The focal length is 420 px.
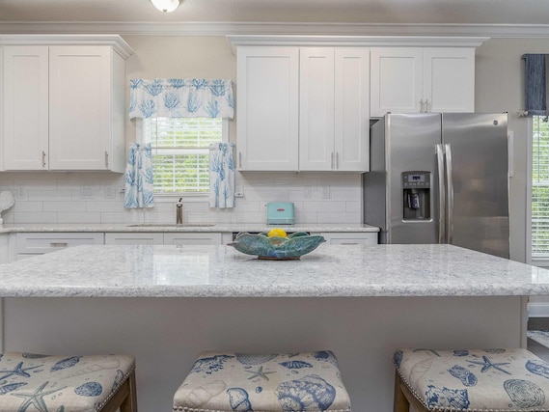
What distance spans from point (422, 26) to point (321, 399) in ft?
12.3

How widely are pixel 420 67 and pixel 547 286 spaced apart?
2.86 meters

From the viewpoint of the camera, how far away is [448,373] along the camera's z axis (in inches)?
42.5

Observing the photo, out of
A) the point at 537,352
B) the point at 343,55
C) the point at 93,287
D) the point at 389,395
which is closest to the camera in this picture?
the point at 93,287

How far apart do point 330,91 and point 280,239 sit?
7.71 feet

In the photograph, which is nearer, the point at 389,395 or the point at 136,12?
the point at 389,395

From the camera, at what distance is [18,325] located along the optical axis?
137 cm

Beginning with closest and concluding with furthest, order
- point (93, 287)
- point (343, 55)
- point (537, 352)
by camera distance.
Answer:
1. point (93, 287)
2. point (537, 352)
3. point (343, 55)

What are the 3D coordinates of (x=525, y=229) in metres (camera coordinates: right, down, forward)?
(2.36, 0.22, 3.89)

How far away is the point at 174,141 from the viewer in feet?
12.6

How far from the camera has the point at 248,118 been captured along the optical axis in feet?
11.4

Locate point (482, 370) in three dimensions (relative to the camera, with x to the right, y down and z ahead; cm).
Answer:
(55, 44, 109)

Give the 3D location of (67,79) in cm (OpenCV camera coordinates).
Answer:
(-172, -105, 345)

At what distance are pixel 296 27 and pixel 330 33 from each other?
1.03 feet

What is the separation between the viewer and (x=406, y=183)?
3.10 meters

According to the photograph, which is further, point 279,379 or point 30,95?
point 30,95

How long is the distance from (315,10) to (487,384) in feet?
10.8

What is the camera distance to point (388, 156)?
3.11 m

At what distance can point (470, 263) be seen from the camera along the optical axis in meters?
1.37

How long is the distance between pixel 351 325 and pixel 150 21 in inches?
135

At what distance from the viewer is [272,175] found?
151 inches

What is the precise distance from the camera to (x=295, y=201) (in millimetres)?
3856

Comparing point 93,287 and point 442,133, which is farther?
point 442,133
